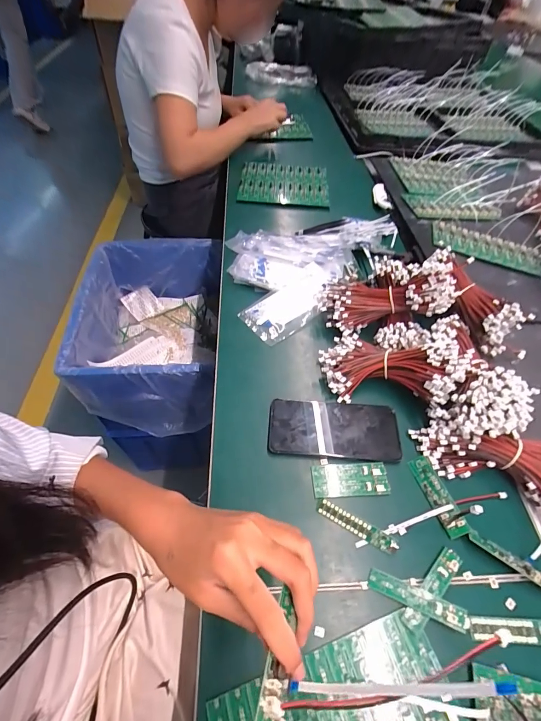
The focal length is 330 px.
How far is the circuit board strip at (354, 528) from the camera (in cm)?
34.2
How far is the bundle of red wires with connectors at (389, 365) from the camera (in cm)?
42.4
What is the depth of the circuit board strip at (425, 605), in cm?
30.5
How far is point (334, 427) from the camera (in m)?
0.40
